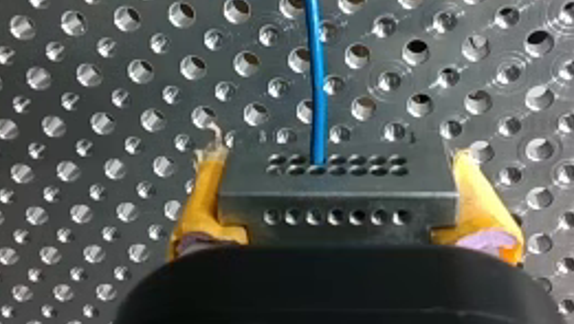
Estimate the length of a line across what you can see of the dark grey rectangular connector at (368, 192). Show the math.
Physical size ≈ 3.9 cm
Endpoints: (221, 192), (456, 192)
Size in pixels = 456 - 221 = 235 px
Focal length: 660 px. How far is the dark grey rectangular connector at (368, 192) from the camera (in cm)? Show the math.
Distance = focal length * physical size / size in pixels = 660 * 3.9 / 235 = 11.0 cm
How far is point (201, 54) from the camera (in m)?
0.237
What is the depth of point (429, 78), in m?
0.230
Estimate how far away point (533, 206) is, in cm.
24.6
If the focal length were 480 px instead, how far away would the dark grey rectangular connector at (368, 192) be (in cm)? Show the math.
Distance = focal length * physical size / size in pixels = 480 * 3.9 / 235 = 8.0 cm
